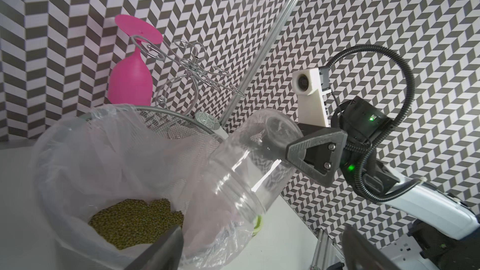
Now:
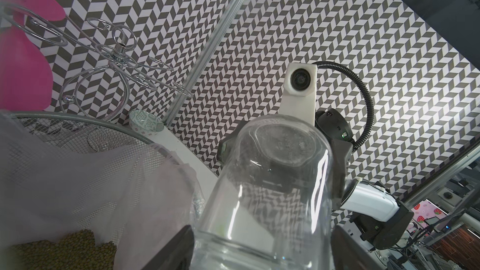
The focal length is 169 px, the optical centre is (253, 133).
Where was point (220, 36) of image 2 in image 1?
[271, 43]
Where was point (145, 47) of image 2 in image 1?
[209, 59]
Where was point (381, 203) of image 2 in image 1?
[453, 213]
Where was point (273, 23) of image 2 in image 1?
[323, 24]
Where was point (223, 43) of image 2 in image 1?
[273, 50]
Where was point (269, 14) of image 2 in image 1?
[318, 17]
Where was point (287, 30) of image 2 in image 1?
[338, 29]
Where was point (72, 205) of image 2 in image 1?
[159, 176]
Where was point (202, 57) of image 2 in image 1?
[253, 64]
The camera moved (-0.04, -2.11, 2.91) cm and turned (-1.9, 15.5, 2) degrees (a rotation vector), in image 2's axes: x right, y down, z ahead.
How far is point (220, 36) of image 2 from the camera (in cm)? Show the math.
Match in image 1: (271, 43)
Lens distortion: small, but non-square pixels can throw off triangulation
Depth ≈ 69.1 cm
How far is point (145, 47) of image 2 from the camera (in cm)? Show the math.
Match in image 1: (209, 59)
Lens distortion: small
Without the rotation = (209, 59) rotated by (1.9, -15.5, -2) degrees = (151, 45)
Disparity in x = 151 - 145 = 6 px, too small to triangulate
Depth ≈ 48.2 cm
